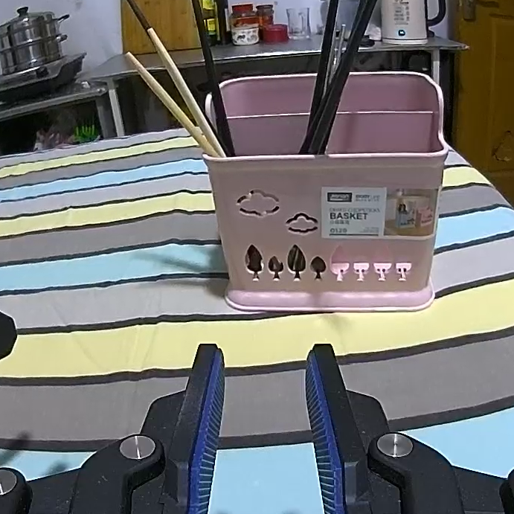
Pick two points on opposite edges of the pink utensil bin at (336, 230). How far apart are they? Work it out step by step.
Physical size ≈ 13.7 cm
Edges: (213, 192), (440, 190)
Apparent size = √((440 − 213)² + (192 − 190)²) = 227 px
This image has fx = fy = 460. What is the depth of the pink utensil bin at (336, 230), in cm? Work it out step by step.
Distance from the camera = focal length × physical size ÷ apparent size = 460 × 13.7 ÷ 227 = 27.8 cm
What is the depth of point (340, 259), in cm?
29.0
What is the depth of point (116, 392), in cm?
25.7
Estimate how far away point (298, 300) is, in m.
0.31
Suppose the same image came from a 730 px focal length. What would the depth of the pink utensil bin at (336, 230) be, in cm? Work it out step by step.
Distance from the camera = focal length × physical size ÷ apparent size = 730 × 13.7 ÷ 227 = 44.1 cm
